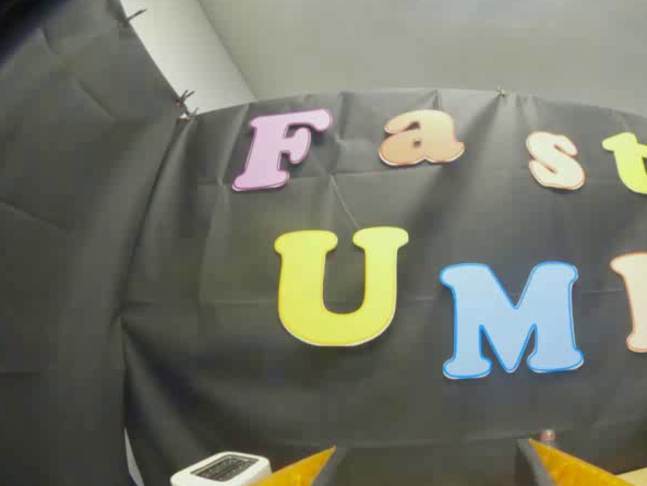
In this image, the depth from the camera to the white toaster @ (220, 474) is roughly 50.6 cm.
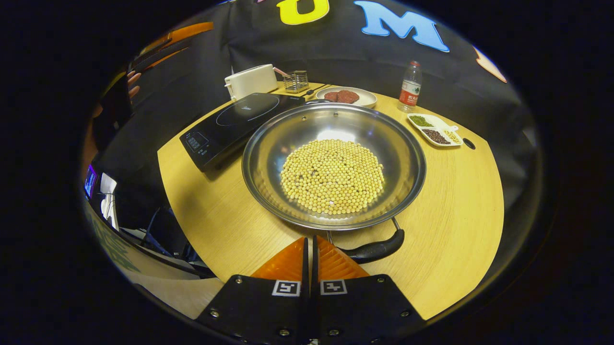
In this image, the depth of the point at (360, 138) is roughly 27.9 cm.
